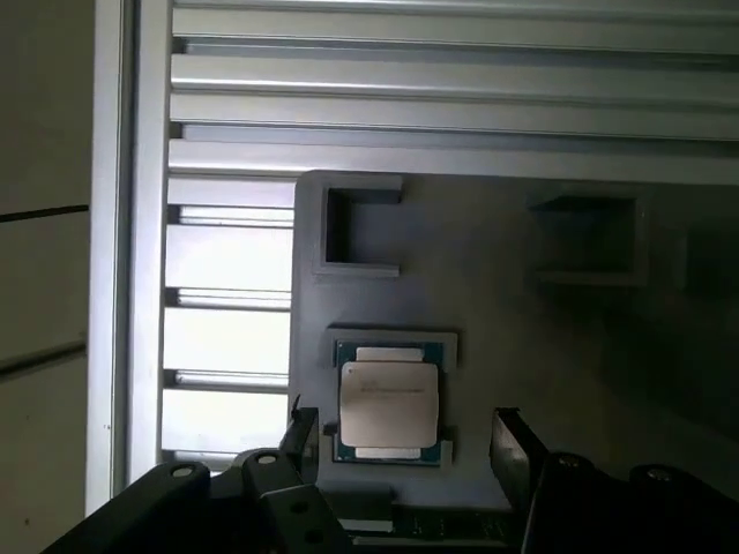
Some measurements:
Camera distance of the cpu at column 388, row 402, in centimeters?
That's 19.6 centimeters.

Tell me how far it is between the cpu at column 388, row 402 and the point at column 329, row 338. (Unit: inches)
About 1.5 inches.

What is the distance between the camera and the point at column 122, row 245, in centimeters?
The point at column 122, row 245 sits about 21.8 centimeters away.

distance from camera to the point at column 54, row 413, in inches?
Looks like 41.9 inches.

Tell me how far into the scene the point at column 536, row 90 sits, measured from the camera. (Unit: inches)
It's roughly 8.3 inches from the lens.

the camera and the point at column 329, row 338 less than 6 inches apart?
Nope

